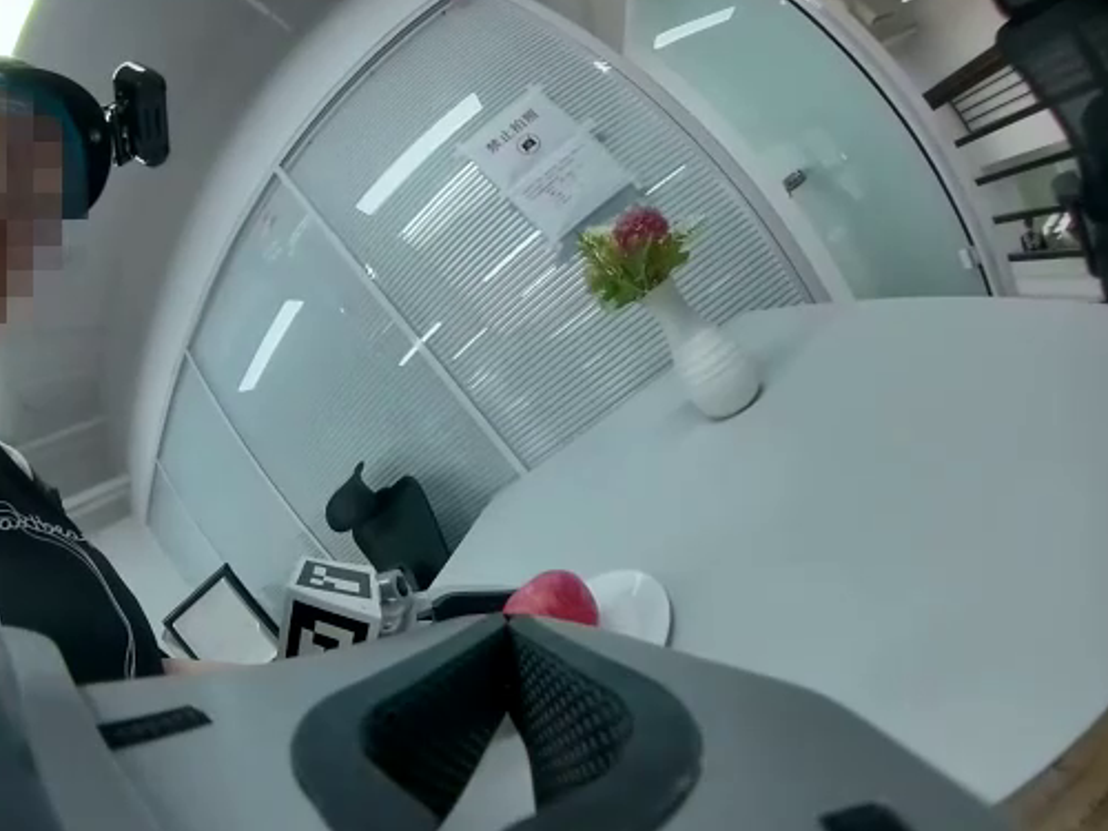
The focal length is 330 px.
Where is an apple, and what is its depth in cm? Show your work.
Position in the image: (555, 599)
Opposite edges: (517, 590), (594, 600)
Size in pixels = sqrt((594 - 517)^2 + (600 - 590)^2) = 78 px
Actual size ≈ 5.9 cm
Distance = focal length * actual size / size in pixels = 330 * 5.9 / 78 = 25.0 cm
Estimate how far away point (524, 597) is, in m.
0.241
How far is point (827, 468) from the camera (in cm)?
22.0
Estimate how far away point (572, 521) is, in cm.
52.8
